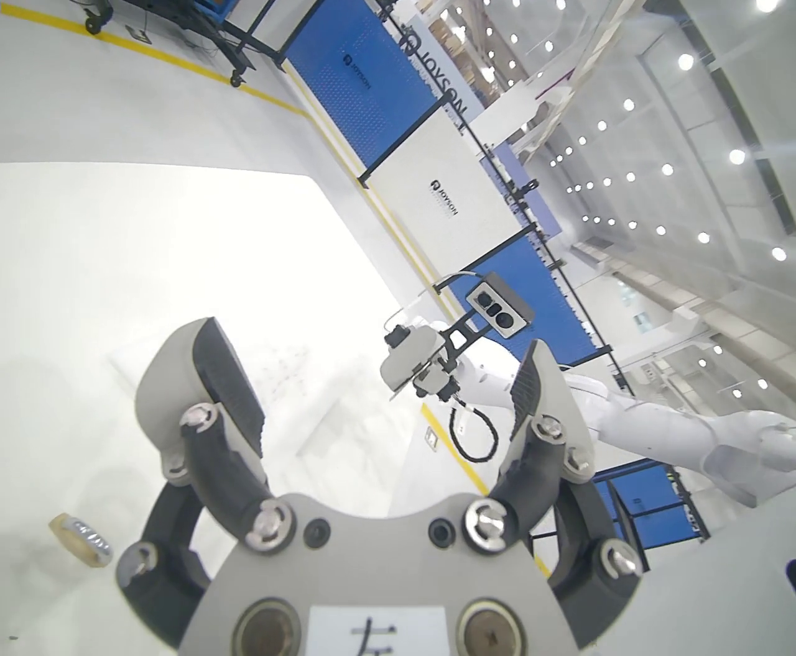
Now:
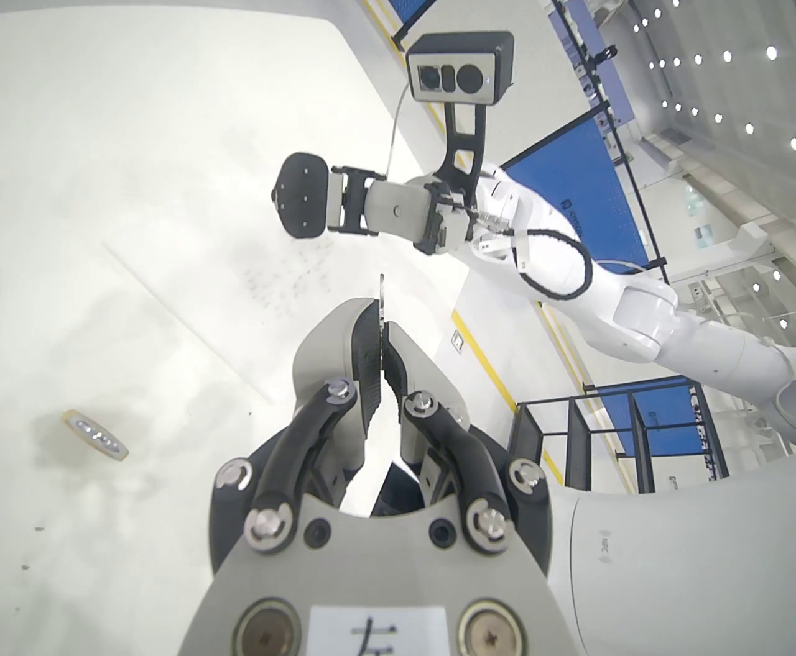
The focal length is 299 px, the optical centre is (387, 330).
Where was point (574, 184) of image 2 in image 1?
[518, 287]
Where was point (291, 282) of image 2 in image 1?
[271, 388]
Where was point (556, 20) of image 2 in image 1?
[486, 164]
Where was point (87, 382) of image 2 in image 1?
[77, 488]
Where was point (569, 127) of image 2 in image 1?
[507, 243]
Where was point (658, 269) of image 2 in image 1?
[606, 356]
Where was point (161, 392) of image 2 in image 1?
[143, 499]
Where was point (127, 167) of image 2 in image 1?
[139, 294]
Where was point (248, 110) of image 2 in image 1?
[242, 247]
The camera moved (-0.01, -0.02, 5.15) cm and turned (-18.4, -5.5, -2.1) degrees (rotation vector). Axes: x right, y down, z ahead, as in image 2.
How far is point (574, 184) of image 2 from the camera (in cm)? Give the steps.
In image 1: (518, 287)
Lens distortion: small
Corrected for the turn = (518, 287) rotated by (18.4, 5.5, 2.1) degrees = (574, 181)
Parallax in y = 181 − 184 = -3 px, too small to triangulate
Estimated depth ≈ 282.1 cm
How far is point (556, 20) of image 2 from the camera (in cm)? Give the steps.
In image 1: (486, 164)
Lens distortion: too large to triangulate
Estimated depth ≈ 210.5 cm
